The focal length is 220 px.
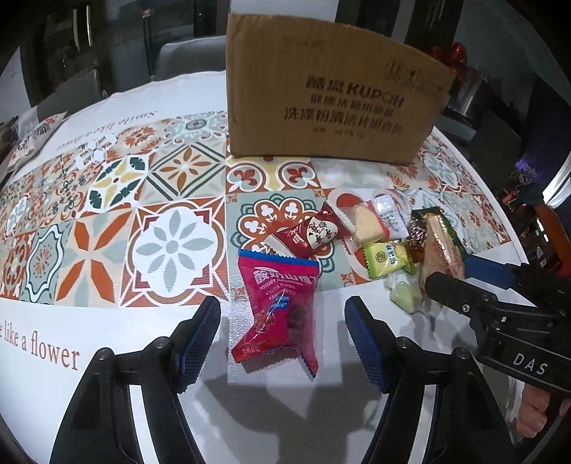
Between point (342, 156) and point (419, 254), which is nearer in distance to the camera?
point (419, 254)

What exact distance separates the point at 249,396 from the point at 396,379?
91mm

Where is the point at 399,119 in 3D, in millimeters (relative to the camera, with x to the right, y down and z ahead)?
(124, -131, 184)

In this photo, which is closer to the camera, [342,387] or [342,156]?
[342,387]

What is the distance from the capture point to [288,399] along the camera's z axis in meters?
0.111

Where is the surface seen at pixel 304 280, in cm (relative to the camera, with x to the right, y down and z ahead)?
(1.3, 2.2, 12.8)

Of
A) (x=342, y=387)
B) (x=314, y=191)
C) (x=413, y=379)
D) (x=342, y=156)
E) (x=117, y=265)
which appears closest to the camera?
(x=413, y=379)

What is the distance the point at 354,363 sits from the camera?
0.413 feet

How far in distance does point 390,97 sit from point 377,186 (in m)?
0.099

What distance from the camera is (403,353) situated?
0.066 m

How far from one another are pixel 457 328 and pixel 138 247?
0.287 m

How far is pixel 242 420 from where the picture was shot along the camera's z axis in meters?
0.100

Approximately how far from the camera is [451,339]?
0.443 feet

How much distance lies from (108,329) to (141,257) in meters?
0.066

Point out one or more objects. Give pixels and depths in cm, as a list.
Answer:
- gold bag (443, 250): 12.0 cm
- pink yogurt-hawthorn packet (278, 303): 10.9 cm
- patterned tablecloth (107, 214): 16.8 cm
- yellow wedge (366, 223): 17.0 cm

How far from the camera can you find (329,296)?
150 millimetres

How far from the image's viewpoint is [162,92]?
0.344 m

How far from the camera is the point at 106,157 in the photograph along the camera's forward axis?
0.216 m
